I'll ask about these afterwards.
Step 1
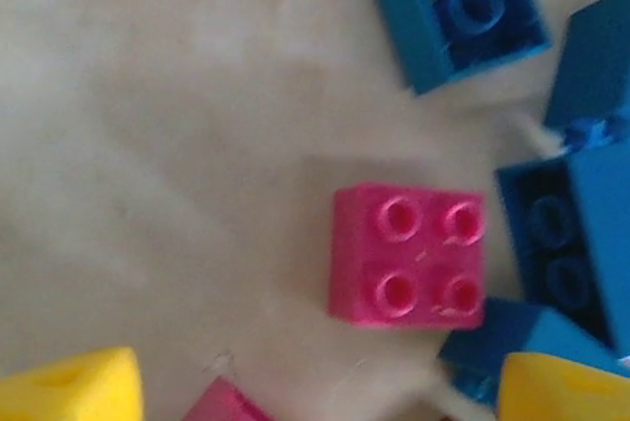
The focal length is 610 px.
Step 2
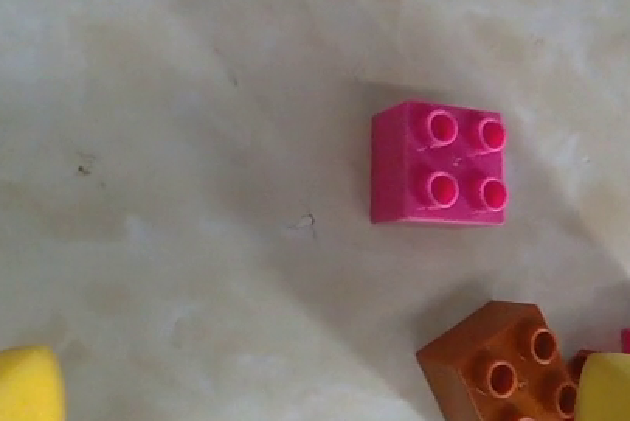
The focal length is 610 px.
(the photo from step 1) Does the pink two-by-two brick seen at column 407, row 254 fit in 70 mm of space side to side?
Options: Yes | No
Yes
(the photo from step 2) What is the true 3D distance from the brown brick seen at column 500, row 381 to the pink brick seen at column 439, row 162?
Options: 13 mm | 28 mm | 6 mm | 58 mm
58 mm
